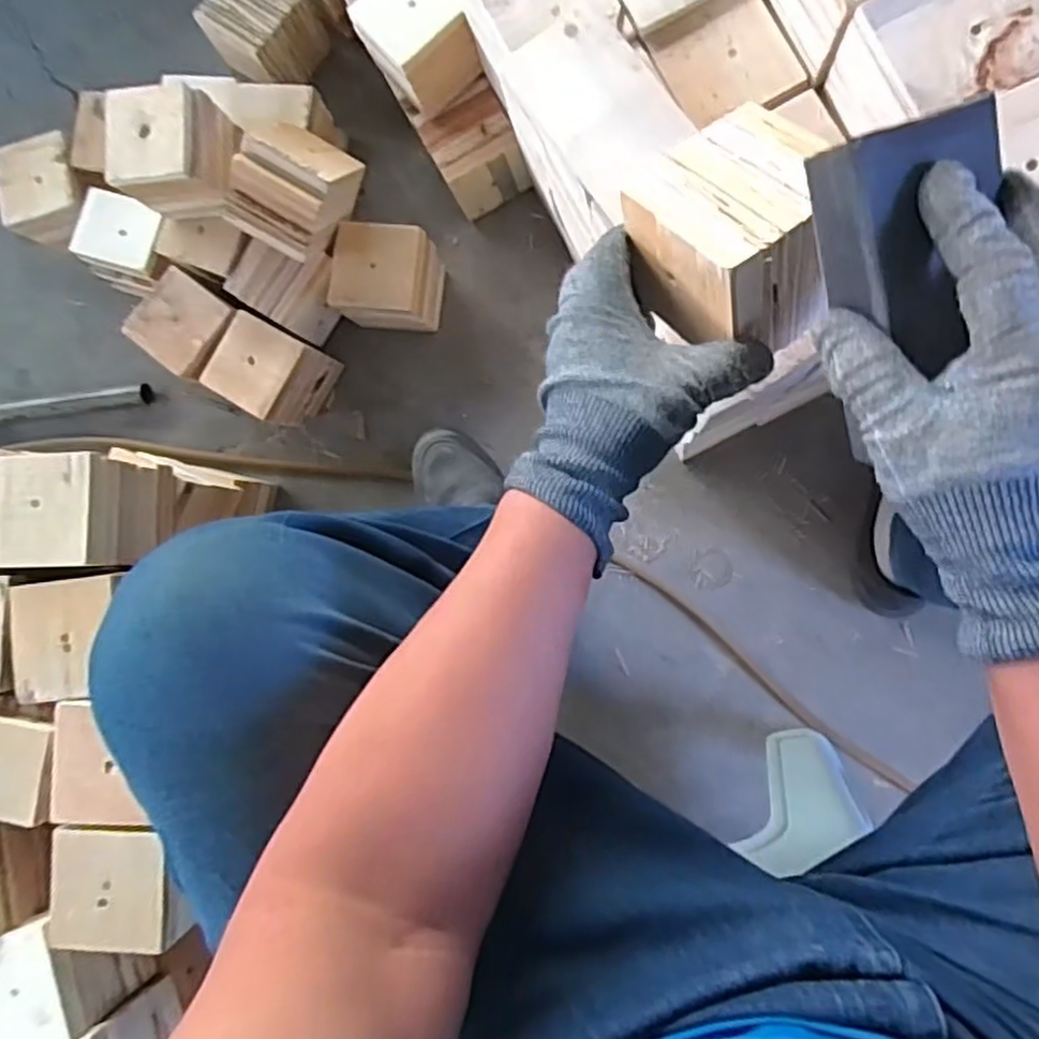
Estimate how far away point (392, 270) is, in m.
0.79
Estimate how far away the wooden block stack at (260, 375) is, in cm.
84.2
